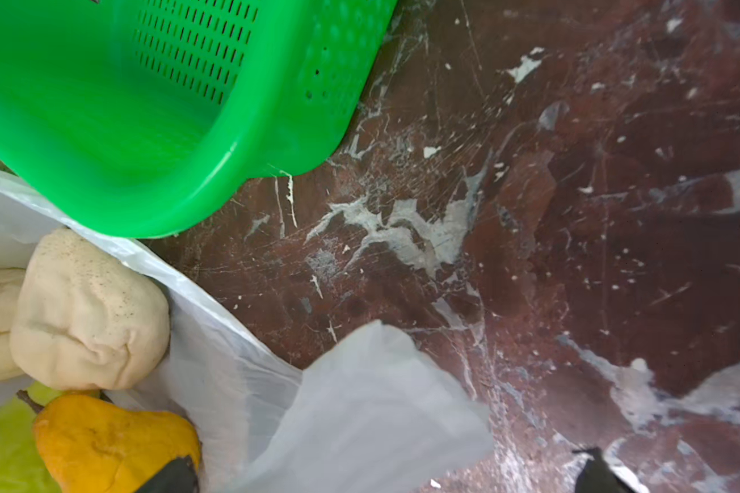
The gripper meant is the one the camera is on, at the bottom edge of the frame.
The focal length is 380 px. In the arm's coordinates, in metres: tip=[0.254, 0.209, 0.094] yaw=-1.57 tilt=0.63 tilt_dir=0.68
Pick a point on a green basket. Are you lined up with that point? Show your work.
Green basket: at (149, 55)
Where the gripper would land if it went straight down: (462, 381)
Error right in the picture ≈ -0.205 m
Error up in the picture ≈ 0.177 m
Picture right, in the arm's axes = (cos(yaw), sin(yaw)) = (cos(-1.57), sin(-1.57)) = (0.001, -1.000)
Picture up, in the arm's axes = (-sin(yaw), cos(yaw)) = (1.000, 0.001)
Move = error right × picture right + error up × picture up = -0.205 × (0.001, -1.000) + 0.177 × (1.000, 0.001) = (0.177, 0.205) m
New position = tip + move = (0.254, 0.209) + (0.177, 0.205) = (0.431, 0.414) m
Length of the move = √(0.177² + 0.205²) = 0.271 m
Lined up (within 0.02 m)? 0.271 ≥ 0.02, so no
